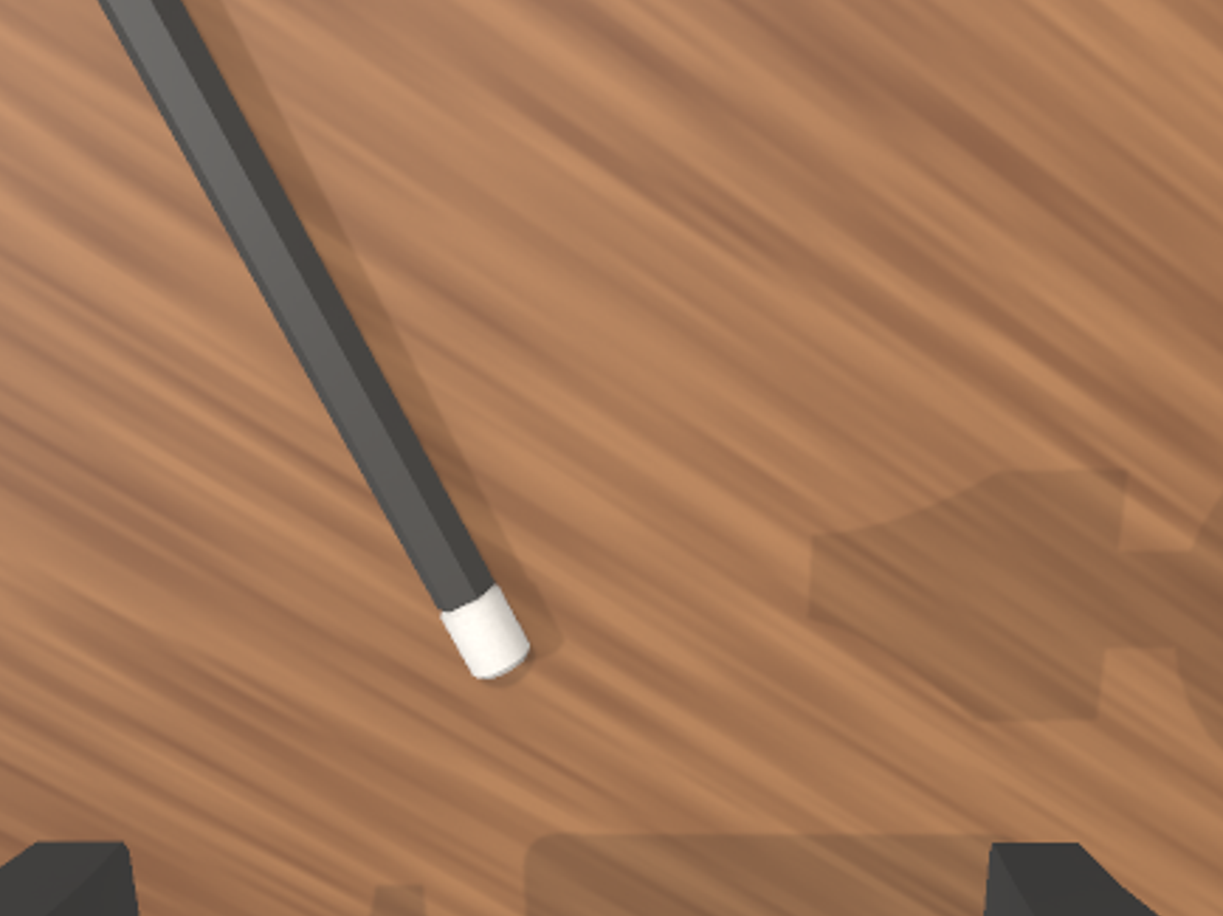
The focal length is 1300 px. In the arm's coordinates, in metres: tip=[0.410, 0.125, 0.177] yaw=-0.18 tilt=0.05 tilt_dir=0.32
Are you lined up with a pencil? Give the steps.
Pencil: at (291, 277)
Going straight down, the gripper lands at: (593, 547)
Offset right in the image ~ -0.039 m
Offset up in the image ~ 0.041 m
Image right, in the arm's axes = (cos(yaw), sin(yaw)) = (cos(-0.18), sin(-0.18)) = (0.984, -0.179)
Image up, in the arm's axes = (-sin(yaw), cos(yaw)) = (0.179, 0.984)
Move = offset right * image right + offset up * image up = -0.039 * (0.984, -0.179) + 0.041 * (0.179, 0.984) = (-0.031, 0.047) m
Target = tip + move = (0.410, 0.125) + (-0.031, 0.047) = (0.379, 0.172) m
Distance to move = sqrt((-0.031)**2 + 0.047**2) = 0.056 m
Lined up (within 0.02 m)? 0.056 >= 0.02, so no
